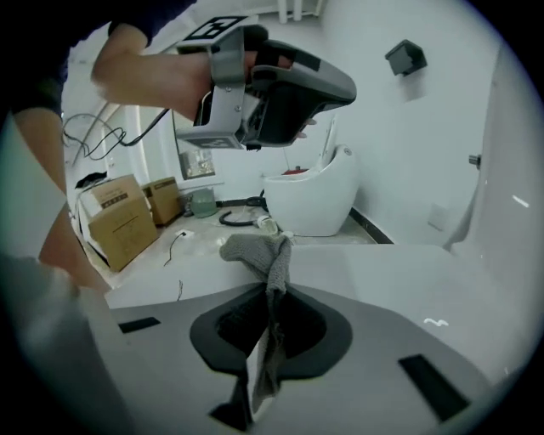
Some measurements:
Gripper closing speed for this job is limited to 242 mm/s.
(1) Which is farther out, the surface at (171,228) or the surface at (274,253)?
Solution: surface at (171,228)
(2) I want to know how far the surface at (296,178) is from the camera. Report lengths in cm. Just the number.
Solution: 107.4
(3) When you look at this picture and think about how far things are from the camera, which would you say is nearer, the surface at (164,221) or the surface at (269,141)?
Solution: surface at (269,141)
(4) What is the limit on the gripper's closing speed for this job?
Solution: 242 mm/s
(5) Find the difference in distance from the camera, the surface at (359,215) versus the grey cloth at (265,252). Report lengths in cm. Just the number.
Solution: 91.8
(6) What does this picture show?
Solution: A gripper's black jaws hold a grey cloth in a white room with cardboard boxes and a white tub, while a person's hand holds another grey and black device above.
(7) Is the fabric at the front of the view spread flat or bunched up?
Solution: Bunched up
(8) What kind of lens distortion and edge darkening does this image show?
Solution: Fisheye curve with dark corners
